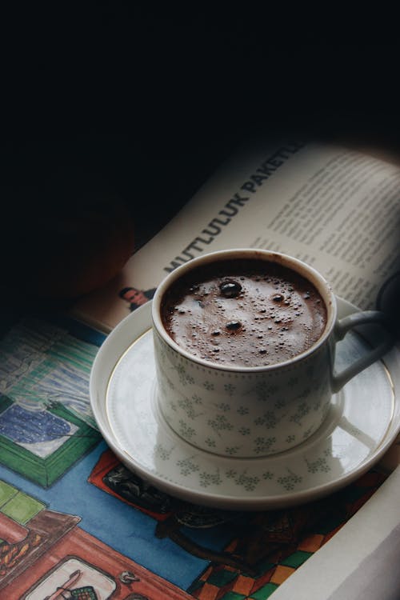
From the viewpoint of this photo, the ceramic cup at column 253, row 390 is 35.5 cm away.
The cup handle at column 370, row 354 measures 2.1 cm across.
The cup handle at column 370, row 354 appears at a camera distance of 38.8 cm.
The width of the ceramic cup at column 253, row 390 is 8.5 cm.
